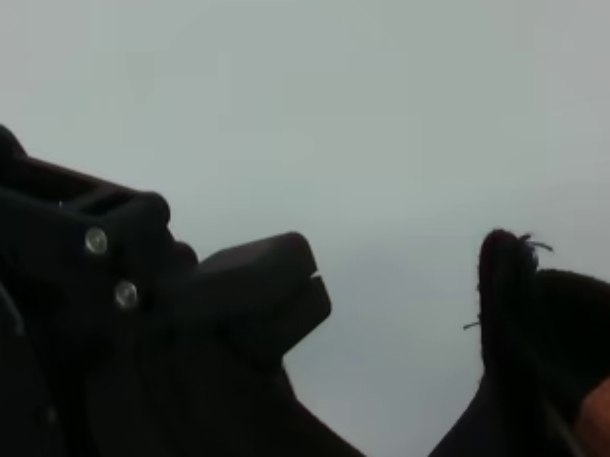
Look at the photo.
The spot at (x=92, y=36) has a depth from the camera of 0.618 m.
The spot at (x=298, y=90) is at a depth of 0.563 m.
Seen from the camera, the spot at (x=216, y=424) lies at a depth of 0.190 m.
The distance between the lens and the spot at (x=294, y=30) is 0.593 m.
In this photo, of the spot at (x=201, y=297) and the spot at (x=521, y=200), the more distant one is the spot at (x=521, y=200).
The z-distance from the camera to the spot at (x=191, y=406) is 0.191 m.
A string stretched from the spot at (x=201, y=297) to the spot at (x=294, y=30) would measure 0.417 m.
